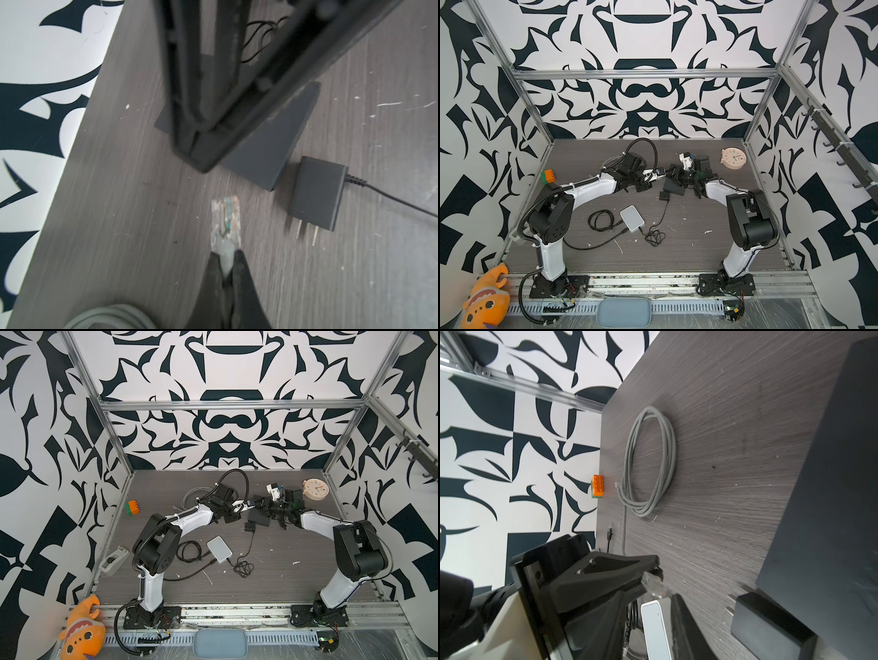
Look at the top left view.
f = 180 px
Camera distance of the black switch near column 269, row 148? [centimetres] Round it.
17 centimetres

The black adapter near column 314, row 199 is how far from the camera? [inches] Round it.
6 inches

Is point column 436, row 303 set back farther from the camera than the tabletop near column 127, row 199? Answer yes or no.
No

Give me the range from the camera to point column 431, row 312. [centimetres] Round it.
13 centimetres

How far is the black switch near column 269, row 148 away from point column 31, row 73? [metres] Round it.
0.40 metres

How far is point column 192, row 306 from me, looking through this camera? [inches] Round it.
8 inches

